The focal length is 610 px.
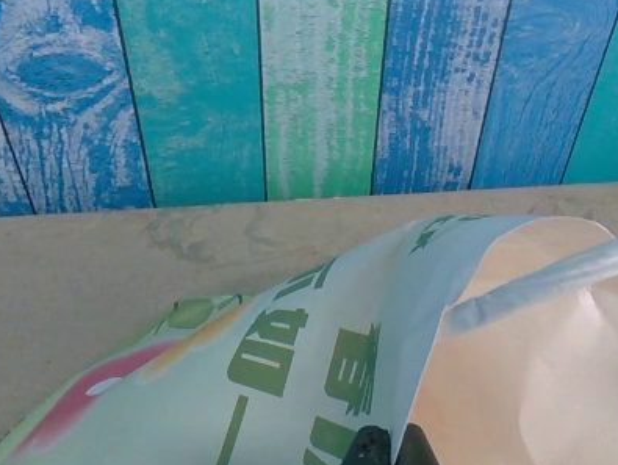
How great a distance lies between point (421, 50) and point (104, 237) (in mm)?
288

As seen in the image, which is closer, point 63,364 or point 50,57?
point 63,364

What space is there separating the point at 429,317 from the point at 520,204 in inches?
18.40

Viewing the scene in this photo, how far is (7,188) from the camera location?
51.9cm

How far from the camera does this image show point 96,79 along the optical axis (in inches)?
18.41

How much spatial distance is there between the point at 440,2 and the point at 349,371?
1.288 ft

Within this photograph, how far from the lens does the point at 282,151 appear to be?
523mm

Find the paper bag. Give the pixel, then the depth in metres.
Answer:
(571, 401), 0.136 metres

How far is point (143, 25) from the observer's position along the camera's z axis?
0.45m

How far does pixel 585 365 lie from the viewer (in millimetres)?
134

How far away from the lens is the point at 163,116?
0.49 metres

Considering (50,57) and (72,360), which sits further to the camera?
(50,57)

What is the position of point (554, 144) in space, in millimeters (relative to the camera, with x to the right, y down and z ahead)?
(228, -82, 545)

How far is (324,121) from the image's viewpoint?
1.670ft

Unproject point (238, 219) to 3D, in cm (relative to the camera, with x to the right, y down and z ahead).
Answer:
(-5.6, -1.0, 51.4)

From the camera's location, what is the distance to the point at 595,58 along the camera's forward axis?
0.49 metres

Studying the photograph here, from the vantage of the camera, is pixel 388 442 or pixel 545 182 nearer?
pixel 388 442

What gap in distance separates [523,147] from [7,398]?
44.6cm
